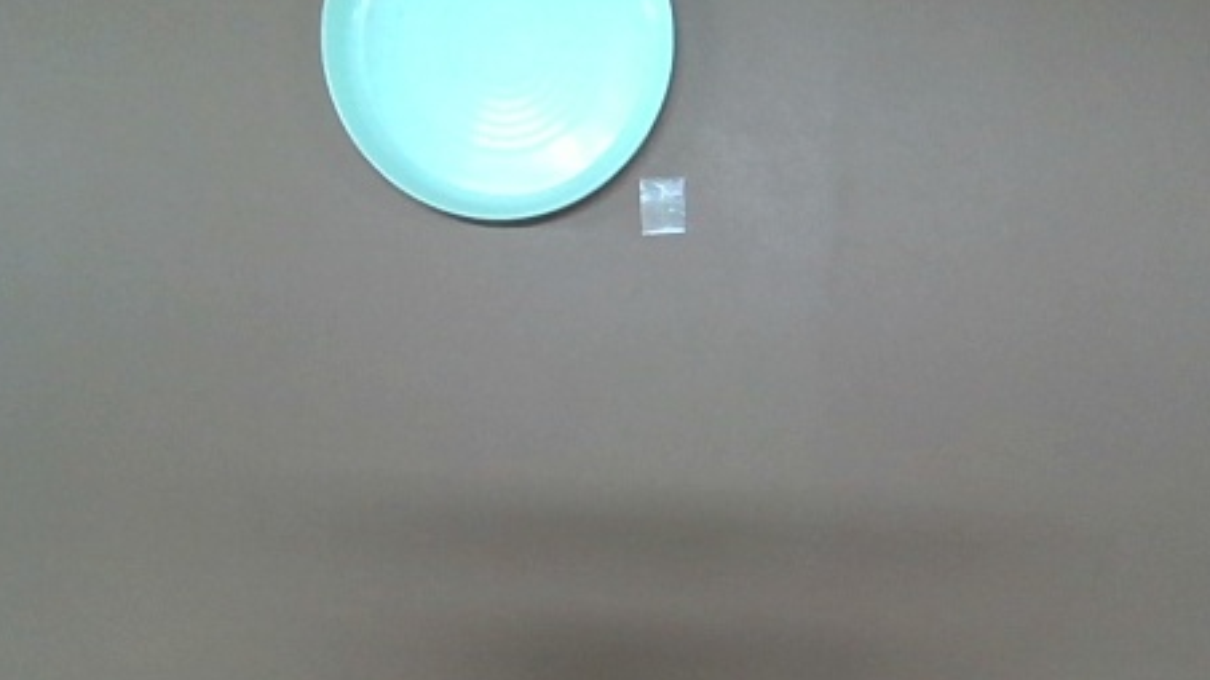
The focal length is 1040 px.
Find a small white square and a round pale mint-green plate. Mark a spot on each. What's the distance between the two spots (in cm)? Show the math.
Small white square: pixel (657, 196), depth ≈ 56.1 cm
Round pale mint-green plate: pixel (496, 12), depth ≈ 55.0 cm
Gap across the image ≈ 12.9 cm
Depth gap = 56.1 - 55.0 = 1.1 cm
Total distance = √(gap across the image² + depth gap²) = √(12.9² + 1.1²) = 12.9 cm
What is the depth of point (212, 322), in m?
0.58
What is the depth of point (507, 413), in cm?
57.8
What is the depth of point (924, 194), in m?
0.56
